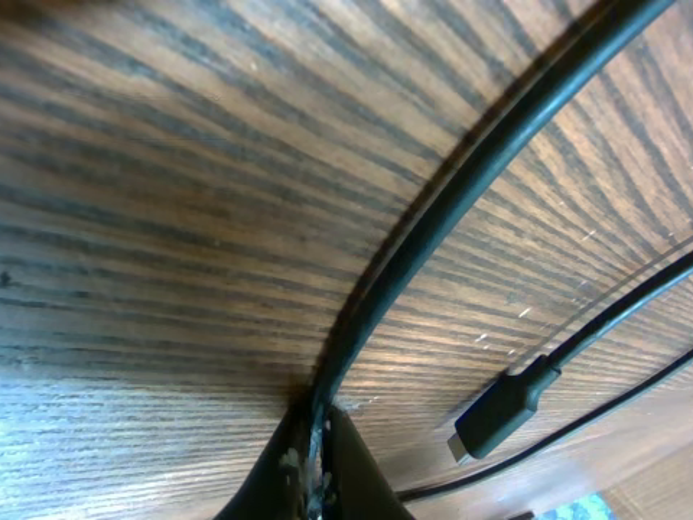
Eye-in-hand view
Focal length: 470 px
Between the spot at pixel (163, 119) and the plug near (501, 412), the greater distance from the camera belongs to the plug near (501, 412).
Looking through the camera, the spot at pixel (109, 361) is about 2.4 inches away.
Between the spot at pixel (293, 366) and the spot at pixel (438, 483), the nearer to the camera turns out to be the spot at pixel (293, 366).
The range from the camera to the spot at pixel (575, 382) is 6.7 inches.
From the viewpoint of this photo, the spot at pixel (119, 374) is 2.5 inches away.
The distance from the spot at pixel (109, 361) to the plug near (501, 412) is 4.1 inches.
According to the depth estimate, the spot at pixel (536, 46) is 2.1 inches from the camera.
